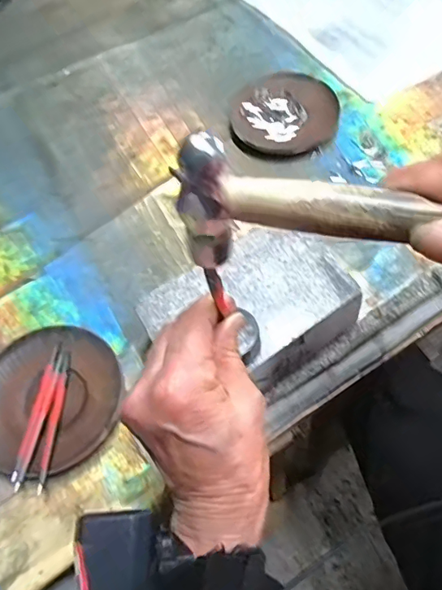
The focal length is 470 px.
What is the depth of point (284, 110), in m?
0.502
